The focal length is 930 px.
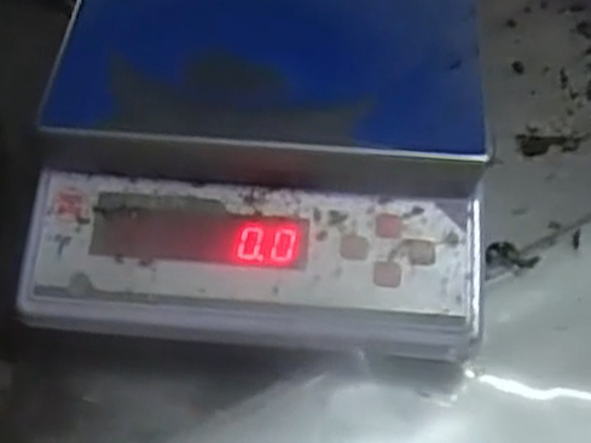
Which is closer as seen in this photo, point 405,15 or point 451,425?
point 451,425

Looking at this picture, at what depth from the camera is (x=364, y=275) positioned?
55.5cm

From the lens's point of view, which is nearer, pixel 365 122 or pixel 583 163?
pixel 365 122

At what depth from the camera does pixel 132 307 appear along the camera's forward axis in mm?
557

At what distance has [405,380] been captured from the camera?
1.782 feet

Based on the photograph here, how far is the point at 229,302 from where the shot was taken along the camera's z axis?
55.7 cm

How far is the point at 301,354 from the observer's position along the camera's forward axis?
579mm

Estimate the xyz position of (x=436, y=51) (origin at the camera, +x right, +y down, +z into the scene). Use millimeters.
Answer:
(91, -109, 607)

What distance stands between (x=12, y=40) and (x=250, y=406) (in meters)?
0.431

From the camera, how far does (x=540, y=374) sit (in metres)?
0.585

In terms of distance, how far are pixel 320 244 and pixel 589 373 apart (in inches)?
7.42

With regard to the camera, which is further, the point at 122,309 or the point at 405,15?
the point at 405,15

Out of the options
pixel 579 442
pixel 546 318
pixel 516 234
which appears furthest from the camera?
pixel 516 234

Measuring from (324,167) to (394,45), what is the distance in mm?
101

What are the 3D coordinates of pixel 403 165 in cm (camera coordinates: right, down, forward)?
(6.6, -3.4, 57.4)

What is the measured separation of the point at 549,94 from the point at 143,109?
1.100ft

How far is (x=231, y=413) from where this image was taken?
0.560m

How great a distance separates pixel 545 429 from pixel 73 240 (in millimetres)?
300

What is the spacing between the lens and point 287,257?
1.841 feet

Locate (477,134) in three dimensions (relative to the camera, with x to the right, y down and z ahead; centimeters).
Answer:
(10.8, -5.2, 56.1)

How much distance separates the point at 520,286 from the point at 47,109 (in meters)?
0.321

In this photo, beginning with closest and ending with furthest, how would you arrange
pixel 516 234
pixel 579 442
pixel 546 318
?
1. pixel 579 442
2. pixel 546 318
3. pixel 516 234

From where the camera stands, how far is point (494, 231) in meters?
0.673
